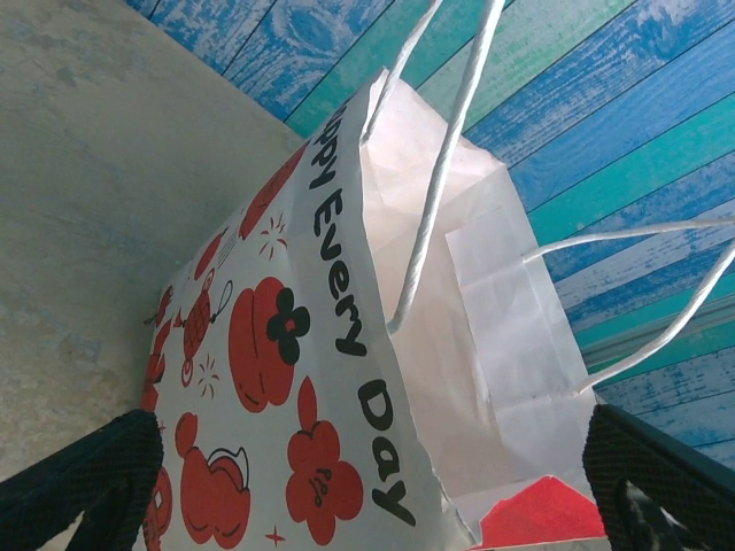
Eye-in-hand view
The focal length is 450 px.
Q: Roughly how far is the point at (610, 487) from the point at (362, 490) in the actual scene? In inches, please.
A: 3.2 in.
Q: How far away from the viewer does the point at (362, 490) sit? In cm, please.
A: 14.5 cm.
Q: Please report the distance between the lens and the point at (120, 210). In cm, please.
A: 37.4 cm.
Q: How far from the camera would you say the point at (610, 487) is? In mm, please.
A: 86 mm.
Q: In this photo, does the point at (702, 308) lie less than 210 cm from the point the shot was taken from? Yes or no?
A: Yes.
